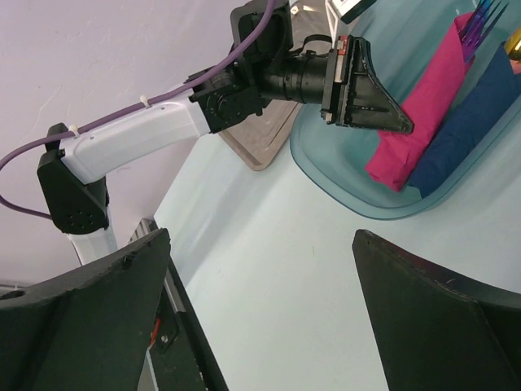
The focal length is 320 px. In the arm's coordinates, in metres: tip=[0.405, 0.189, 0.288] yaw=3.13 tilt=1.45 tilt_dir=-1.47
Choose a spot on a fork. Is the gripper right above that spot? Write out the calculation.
Fork: at (476, 30)
Where the gripper would land: (444, 310)
Error right in the image: about 0.122 m
Error up in the image: about 0.260 m
Image right, in the arm's axes = (cos(yaw), sin(yaw)) = (cos(3.13), sin(3.13)) = (-1.000, 0.012)
Image up, in the arm's axes = (-sin(yaw), cos(yaw)) = (-0.012, -1.000)
Move = error right * image right + error up * image up = 0.122 * (-1.000, 0.012) + 0.260 * (-0.012, -1.000) = (-0.125, -0.259) m
New position = tip + move = (0.405, 0.189) + (-0.125, -0.259) = (0.280, -0.070) m
Length of the move = sqrt((-0.125)^2 + (-0.259)^2) = 0.288 m
Lined up (within 0.02 m)? 0.288 >= 0.02, so no
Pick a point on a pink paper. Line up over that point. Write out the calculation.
Pink paper: at (399, 152)
Where the gripper would land: (444, 310)
Error right in the image: about 0.007 m, ignoring height (the point only appears left of the landing spot because of the viewpoint)
Error up in the image: about 0.173 m
Image right, in the arm's axes = (cos(yaw), sin(yaw)) = (cos(3.13), sin(3.13)) = (-1.000, 0.012)
Image up, in the arm's axes = (-sin(yaw), cos(yaw)) = (-0.012, -1.000)
Move = error right * image right + error up * image up = 0.007 * (-1.000, 0.012) + 0.173 * (-0.012, -1.000) = (-0.009, -0.173) m
New position = tip + move = (0.405, 0.189) + (-0.009, -0.173) = (0.396, 0.016) m
Length of the move = sqrt((-0.009)^2 + (-0.173)^2) = 0.173 m
Already lined up (within 0.02 m)? 0.173 >= 0.02, so no
